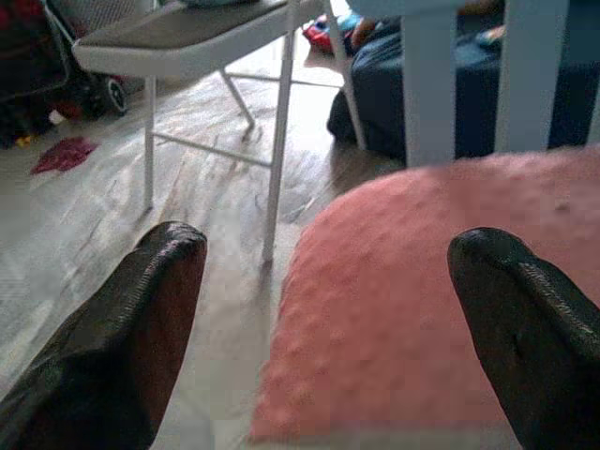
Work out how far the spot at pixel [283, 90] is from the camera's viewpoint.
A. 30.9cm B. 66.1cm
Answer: B.
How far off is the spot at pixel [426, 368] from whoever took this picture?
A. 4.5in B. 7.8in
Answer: B.
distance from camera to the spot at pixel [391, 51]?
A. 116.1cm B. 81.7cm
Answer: B.
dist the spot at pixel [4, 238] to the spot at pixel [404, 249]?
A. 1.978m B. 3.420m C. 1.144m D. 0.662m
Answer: C.
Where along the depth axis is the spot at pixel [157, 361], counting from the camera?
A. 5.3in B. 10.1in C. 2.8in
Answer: C.
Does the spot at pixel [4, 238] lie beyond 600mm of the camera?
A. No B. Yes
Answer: B.
